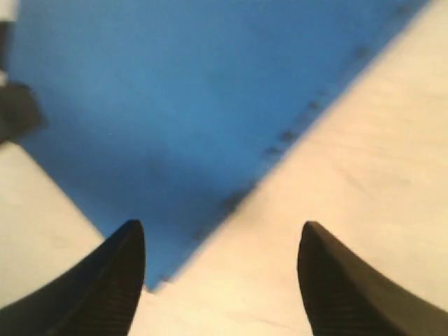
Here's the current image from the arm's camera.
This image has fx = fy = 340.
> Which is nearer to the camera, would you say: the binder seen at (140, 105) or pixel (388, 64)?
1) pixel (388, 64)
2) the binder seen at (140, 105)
1
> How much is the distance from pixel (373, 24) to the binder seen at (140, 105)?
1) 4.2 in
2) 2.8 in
1
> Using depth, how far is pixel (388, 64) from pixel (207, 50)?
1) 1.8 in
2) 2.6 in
2
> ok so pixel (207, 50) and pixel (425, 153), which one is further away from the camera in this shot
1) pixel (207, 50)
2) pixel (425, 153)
1
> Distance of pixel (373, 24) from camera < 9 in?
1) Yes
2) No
1
